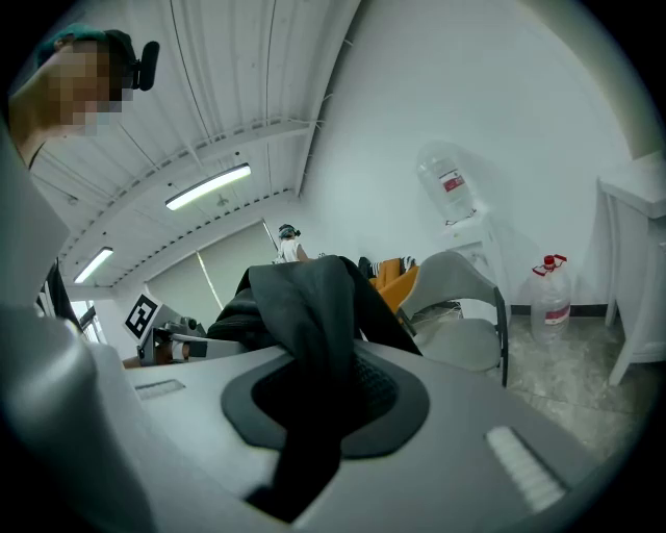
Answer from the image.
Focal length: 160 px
The depth of pixel (313, 211) is 353 centimeters.
Pixel (302, 214) lies at a distance from pixel (262, 153) of about 189 centimeters.
The nearer to the camera, of pixel (464, 195) and pixel (302, 214), is pixel (464, 195).
Pixel (262, 153) sits 225 centimeters from the camera.
The estimated depth of pixel (263, 138) from the camera is 179 centimeters.
From the look of it, pixel (312, 138) is 234 centimeters from the camera.
